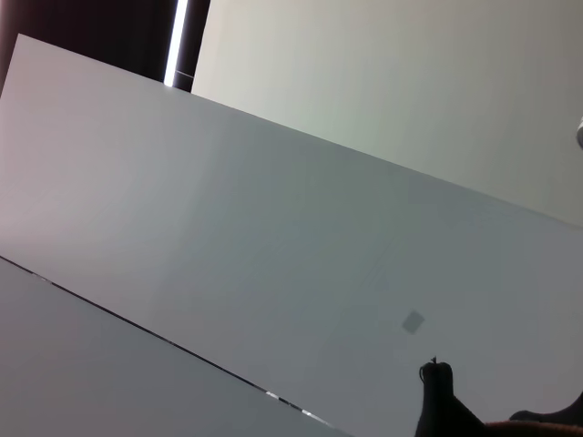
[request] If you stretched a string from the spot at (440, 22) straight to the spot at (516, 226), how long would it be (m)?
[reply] 0.90 m
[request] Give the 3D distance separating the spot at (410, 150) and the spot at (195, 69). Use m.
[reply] 0.67 m
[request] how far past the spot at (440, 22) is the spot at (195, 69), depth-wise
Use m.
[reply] 0.23 m
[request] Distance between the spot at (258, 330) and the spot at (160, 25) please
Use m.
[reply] 1.34 m
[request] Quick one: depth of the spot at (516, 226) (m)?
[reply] 0.68 m
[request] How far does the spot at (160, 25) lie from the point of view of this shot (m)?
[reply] 1.82 m
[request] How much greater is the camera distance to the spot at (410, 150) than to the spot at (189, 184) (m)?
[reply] 0.66 m
